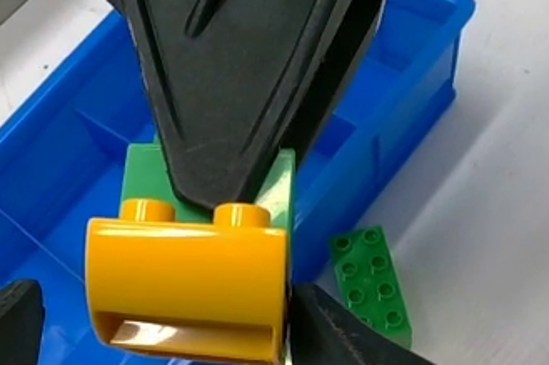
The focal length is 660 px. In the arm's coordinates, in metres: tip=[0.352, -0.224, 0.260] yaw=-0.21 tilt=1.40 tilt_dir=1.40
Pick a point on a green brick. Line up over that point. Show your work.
Green brick: pixel (274, 187)
Where the gripper would land: (162, 296)
Gap right in the image ≈ 0.031 m
Gap up in the image ≈ 0.004 m
Image right, in the arm's axes = (cos(yaw), sin(yaw)) = (cos(-0.21), sin(-0.21)) = (0.978, -0.208)
Image up, in the arm's axes = (-sin(yaw), cos(yaw)) = (0.208, 0.978)
Move = gap right × image right + gap up × image up = 0.031 × (0.978, -0.208) + 0.004 × (0.208, 0.978) = (0.031, -0.003) m
Target = tip + move = (0.352, -0.224) + (0.031, -0.003) = (0.383, -0.227) m
Length of the move = √(0.031² + (-0.003)²) = 0.031 m
Already lined up (within 0.02 m)? 0.031 ≥ 0.02, so no
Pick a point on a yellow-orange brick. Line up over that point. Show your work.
Yellow-orange brick: pixel (186, 289)
Where the gripper would land: (162, 296)
Gap right in the image ≈ 0.016 m
Gap up in the image ≈ -0.016 m
Image right, in the arm's axes = (cos(yaw), sin(yaw)) = (cos(-0.21), sin(-0.21)) = (0.978, -0.208)
Image up, in the arm's axes = (-sin(yaw), cos(yaw)) = (0.208, 0.978)
Move = gap right × image right + gap up × image up = 0.016 × (0.978, -0.208) + (-0.016) × (0.208, 0.978) = (0.012, -0.019) m
Target = tip + move = (0.352, -0.224) + (0.012, -0.019) = (0.364, -0.243) m
Length of the move = √(0.012² + (-0.019)²) = 0.022 m
Already lined up (within 0.02 m)? 0.022 ≥ 0.02, so no
